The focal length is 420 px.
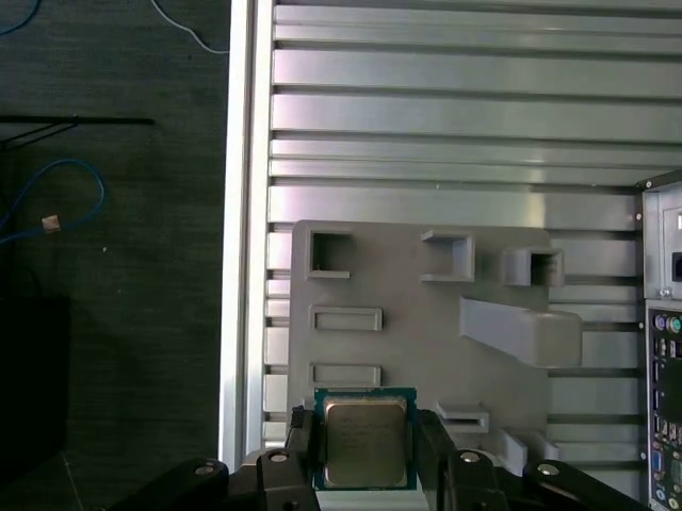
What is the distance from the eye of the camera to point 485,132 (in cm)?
36.3

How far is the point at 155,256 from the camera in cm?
117.6

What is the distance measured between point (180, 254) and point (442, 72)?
38.83 inches

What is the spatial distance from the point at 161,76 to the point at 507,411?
1254mm

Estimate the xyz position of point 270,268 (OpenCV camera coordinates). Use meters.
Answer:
(-0.060, 0.007, 0.356)

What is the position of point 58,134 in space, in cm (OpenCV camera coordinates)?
(-80.9, -36.0, 118.9)

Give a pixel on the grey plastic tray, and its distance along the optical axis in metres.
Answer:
[426,341], 0.349 metres

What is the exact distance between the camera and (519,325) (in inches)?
8.97

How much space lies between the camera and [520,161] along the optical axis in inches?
14.30

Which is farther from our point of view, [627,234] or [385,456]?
[627,234]

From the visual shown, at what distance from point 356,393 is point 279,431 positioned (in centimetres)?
22.6

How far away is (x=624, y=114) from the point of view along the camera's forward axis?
36.7 centimetres

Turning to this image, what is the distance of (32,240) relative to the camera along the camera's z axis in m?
1.17

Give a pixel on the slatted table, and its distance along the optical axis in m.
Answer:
(426, 106), 0.363 m

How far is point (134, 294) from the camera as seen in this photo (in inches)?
46.08

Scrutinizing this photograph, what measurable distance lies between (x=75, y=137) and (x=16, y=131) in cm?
13.3

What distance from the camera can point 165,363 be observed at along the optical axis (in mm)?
1163

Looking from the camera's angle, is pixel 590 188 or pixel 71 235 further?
pixel 71 235

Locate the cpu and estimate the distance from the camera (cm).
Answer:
[366,440], 14.8 cm

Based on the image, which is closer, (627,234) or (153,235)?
(627,234)
